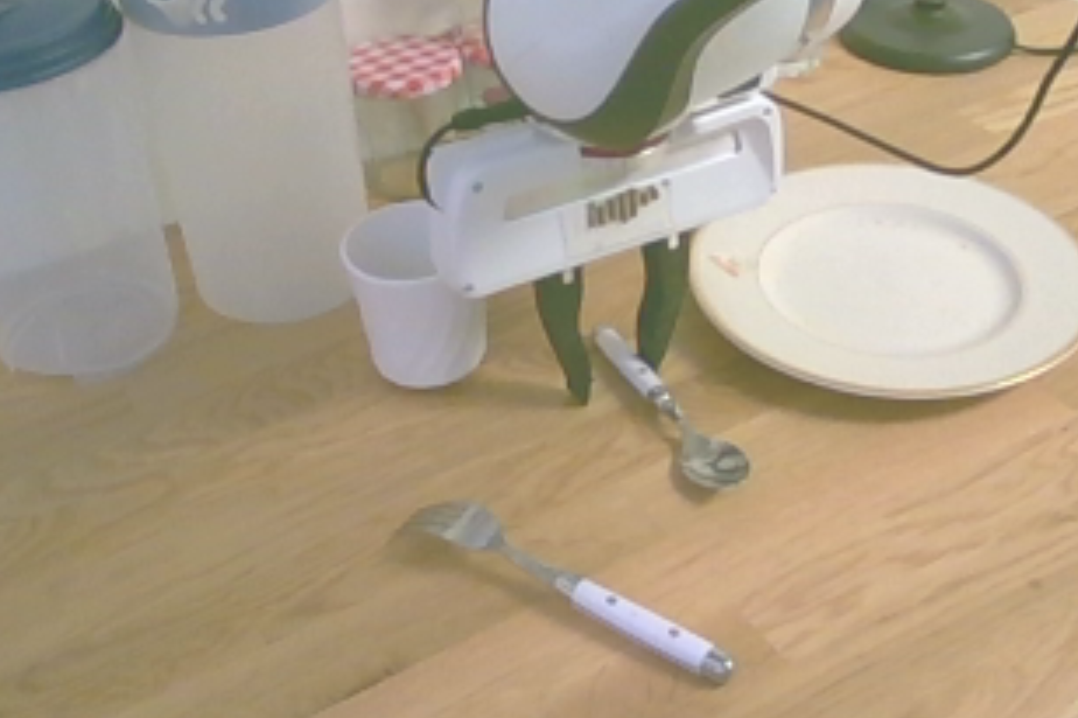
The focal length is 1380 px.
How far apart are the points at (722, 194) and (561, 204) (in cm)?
9.9
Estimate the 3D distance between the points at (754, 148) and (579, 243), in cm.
11.1
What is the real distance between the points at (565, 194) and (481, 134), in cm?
5.5
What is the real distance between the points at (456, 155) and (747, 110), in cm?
15.6
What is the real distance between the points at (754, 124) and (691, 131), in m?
0.044
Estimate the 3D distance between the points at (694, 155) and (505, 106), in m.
0.113
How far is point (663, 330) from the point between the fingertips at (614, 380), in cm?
4.3
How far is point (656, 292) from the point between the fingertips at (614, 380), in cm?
6.5
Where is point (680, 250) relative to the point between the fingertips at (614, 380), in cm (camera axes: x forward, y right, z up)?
-3.9, 3.8, 7.4
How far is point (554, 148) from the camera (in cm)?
68.3
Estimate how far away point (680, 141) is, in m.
0.723
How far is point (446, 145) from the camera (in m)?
0.667
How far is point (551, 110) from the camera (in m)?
0.538
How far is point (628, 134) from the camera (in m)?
0.537
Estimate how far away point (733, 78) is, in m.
0.558
